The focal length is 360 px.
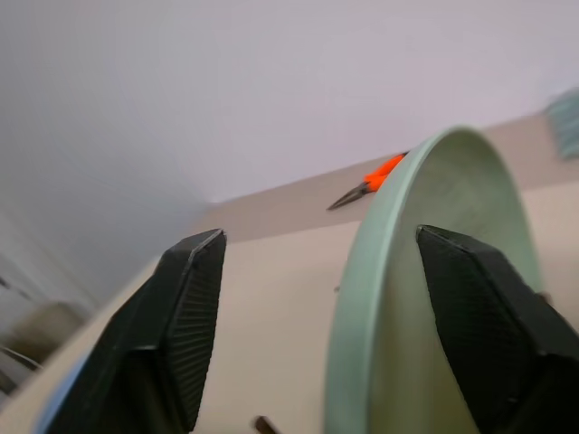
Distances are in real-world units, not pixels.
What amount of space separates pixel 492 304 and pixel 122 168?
948 millimetres

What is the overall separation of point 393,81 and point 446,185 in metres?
0.43

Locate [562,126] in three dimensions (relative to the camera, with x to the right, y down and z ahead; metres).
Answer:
(0.314, -0.103, 0.400)

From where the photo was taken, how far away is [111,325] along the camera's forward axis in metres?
0.06

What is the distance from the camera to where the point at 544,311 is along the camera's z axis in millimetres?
62

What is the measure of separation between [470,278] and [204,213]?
839 millimetres

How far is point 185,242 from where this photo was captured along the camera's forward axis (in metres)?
0.08

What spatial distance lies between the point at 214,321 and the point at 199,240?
0.02 metres

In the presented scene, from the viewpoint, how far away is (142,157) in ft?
2.80

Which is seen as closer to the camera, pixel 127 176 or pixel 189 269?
pixel 189 269

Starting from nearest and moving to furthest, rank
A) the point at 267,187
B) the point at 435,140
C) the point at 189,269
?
the point at 189,269
the point at 435,140
the point at 267,187

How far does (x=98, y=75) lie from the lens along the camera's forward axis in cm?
79.0

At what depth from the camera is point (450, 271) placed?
0.267 ft

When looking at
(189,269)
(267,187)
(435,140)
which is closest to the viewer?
(189,269)

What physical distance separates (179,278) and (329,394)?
4.7cm

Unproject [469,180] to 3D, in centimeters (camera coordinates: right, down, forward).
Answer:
(9.0, -1.8, 17.3)

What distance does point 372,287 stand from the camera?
0.09m

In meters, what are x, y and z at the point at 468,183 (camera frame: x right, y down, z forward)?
(0.088, -0.016, 0.172)

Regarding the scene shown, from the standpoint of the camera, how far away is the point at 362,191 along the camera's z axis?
0.53 meters

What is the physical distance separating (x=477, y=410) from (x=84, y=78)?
37.53 inches

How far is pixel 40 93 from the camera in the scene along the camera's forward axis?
0.86m

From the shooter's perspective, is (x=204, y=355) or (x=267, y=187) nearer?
(x=204, y=355)
